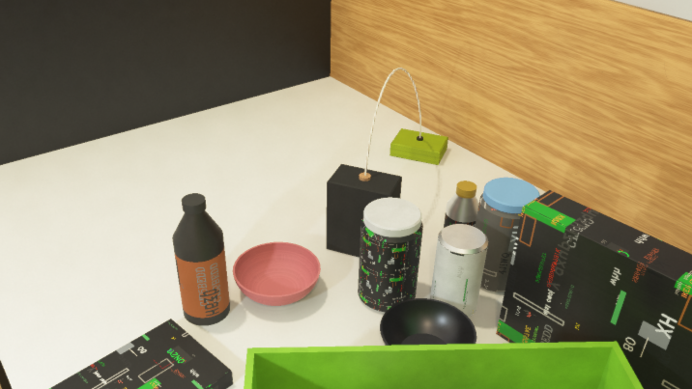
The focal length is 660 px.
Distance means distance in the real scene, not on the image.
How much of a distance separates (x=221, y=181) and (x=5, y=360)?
499mm

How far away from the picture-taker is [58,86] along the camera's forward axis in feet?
4.083

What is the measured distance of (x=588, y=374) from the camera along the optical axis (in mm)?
733

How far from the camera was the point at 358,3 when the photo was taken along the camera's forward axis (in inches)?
58.06

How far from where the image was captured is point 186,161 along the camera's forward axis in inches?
50.03

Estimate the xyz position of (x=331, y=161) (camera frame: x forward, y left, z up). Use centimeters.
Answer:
(128.4, 3.0, 6.4)

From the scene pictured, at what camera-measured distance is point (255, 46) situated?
147.9 centimetres

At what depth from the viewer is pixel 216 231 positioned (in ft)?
2.751

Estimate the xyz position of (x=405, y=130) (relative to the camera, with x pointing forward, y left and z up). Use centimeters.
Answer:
(133.8, -12.0, 12.9)

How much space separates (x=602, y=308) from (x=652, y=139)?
0.379m

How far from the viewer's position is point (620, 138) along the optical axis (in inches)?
41.47

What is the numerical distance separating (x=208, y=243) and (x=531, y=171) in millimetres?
659

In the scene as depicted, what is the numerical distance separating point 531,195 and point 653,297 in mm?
244

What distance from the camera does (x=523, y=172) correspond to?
1237mm
